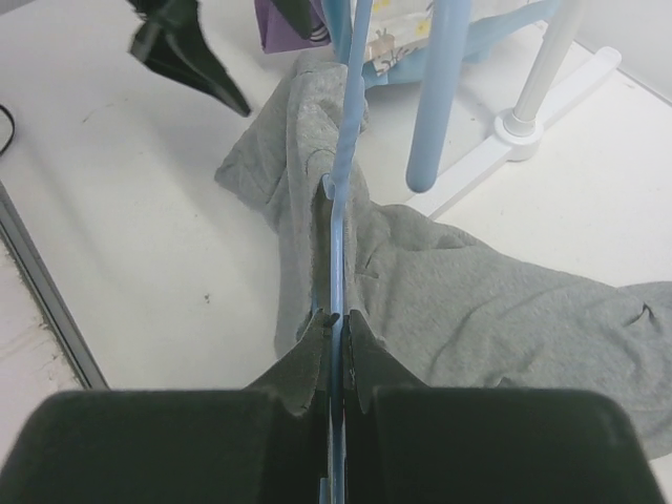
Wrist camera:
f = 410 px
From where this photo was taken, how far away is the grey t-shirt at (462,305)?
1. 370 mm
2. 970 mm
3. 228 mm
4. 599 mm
1. 370 mm
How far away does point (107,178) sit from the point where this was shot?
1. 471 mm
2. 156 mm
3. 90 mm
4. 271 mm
1. 471 mm
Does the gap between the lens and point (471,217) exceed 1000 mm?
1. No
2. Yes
1. No
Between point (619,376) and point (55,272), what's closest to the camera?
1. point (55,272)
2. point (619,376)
2. point (619,376)
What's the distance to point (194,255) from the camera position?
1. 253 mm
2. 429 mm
2. 429 mm
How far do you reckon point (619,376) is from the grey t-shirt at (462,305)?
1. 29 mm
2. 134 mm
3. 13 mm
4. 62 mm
2. 134 mm
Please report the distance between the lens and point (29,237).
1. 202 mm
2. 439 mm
2. 439 mm
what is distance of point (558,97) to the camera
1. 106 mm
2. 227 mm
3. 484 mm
3. 484 mm
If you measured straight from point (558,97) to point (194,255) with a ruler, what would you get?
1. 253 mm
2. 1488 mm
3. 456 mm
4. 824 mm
3. 456 mm
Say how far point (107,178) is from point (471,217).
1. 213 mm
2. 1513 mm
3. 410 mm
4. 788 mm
3. 410 mm
